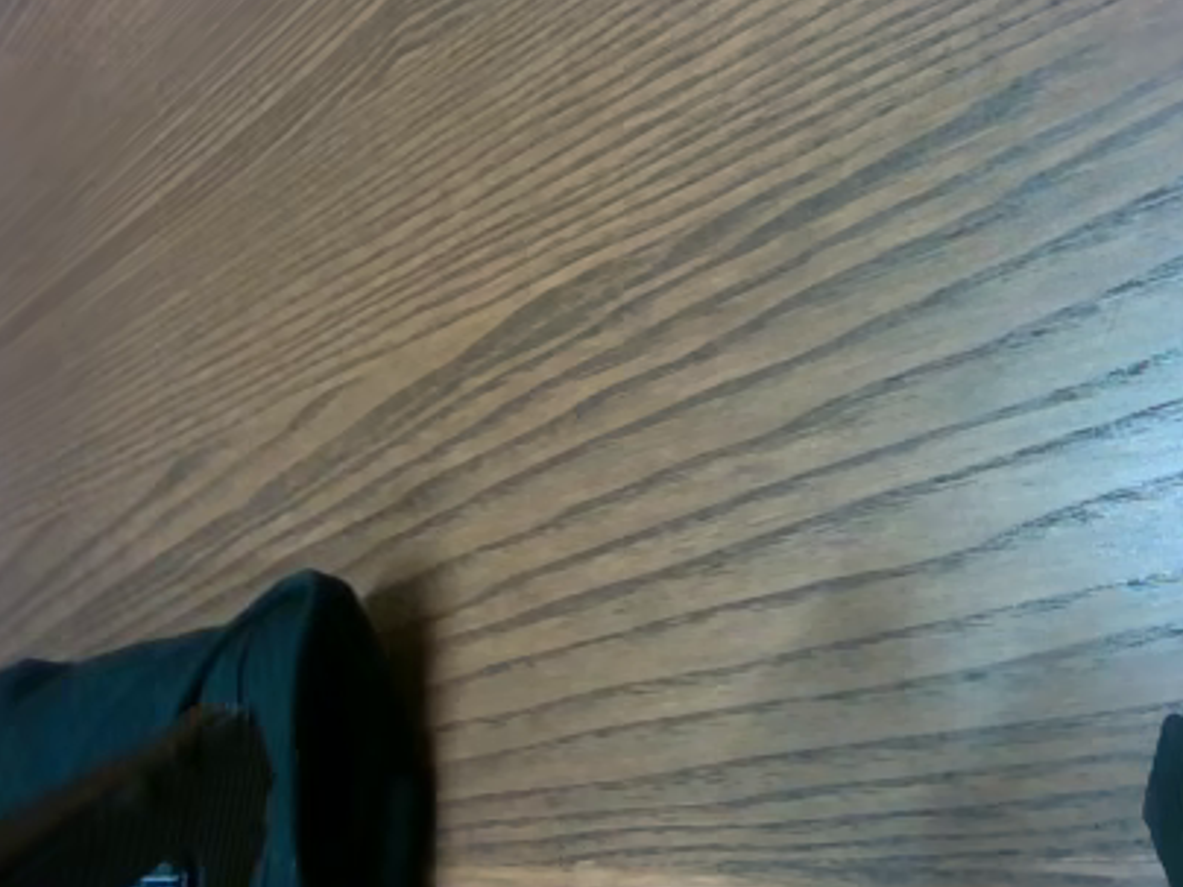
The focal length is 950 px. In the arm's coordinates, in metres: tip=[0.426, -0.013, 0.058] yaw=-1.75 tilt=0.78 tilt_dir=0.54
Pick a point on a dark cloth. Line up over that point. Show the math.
Dark cloth: at (253, 654)
Where the gripper would land: (944, 670)
Offset right in the image ~ -0.139 m
Offset up in the image ~ -0.005 m
Image right, in the arm's axes = (cos(yaw), sin(yaw)) = (cos(-1.75), sin(-1.75)) = (-0.178, -0.984)
Image up, in the arm's axes = (-sin(yaw), cos(yaw)) = (0.984, -0.178)
Move = offset right * image right + offset up * image up = -0.139 * (-0.178, -0.984) + (-0.005) * (0.984, -0.178) = (0.020, 0.138) m
Target = tip + move = (0.426, -0.013) + (0.020, 0.138) = (0.446, 0.125) m
Distance to move = sqrt(0.020**2 + 0.138**2) = 0.139 m
Lined up before moving (within 0.02 m)? 0.139 >= 0.02, so no
